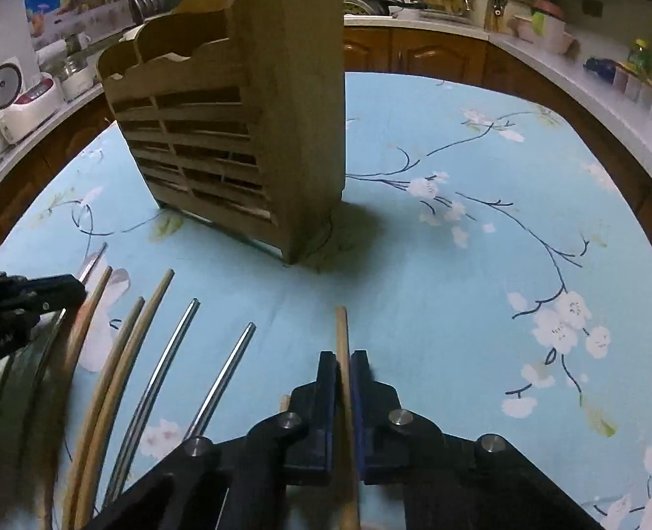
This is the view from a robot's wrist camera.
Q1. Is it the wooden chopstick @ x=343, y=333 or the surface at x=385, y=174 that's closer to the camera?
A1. wooden chopstick @ x=343, y=333

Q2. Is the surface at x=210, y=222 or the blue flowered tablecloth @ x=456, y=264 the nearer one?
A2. blue flowered tablecloth @ x=456, y=264

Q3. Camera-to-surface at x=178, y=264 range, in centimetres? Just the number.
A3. 17.2

